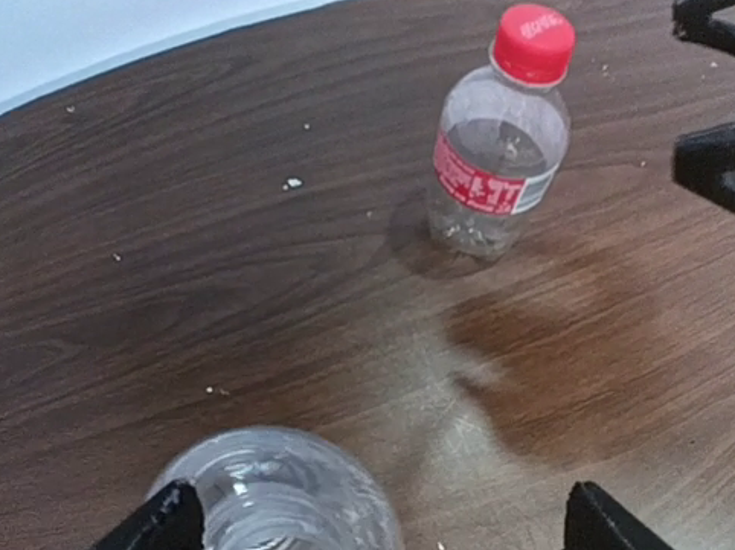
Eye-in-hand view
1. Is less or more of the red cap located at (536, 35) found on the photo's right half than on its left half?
More
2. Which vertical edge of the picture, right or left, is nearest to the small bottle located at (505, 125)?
Right
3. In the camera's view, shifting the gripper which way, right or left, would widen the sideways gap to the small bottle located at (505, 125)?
Left
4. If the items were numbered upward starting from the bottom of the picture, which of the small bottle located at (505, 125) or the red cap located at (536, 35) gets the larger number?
The red cap
